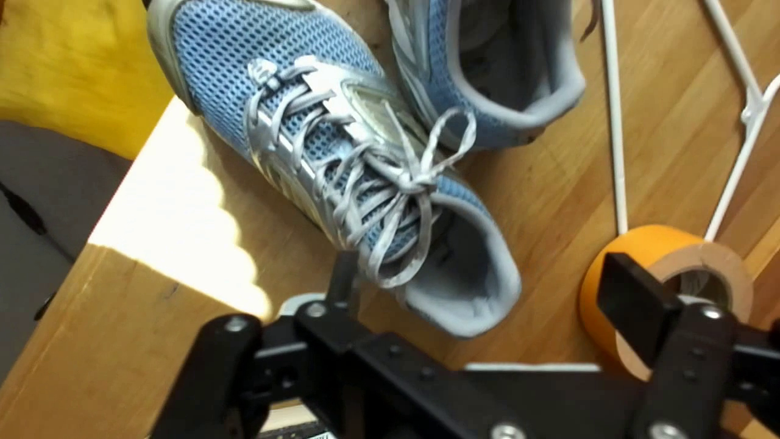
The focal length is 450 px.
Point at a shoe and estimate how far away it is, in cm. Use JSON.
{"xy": [272, 69], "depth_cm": 23.7}
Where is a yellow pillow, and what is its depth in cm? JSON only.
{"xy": [85, 89], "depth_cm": 48.3}
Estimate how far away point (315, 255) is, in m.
0.330
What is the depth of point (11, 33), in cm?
47.3
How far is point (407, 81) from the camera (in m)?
0.273
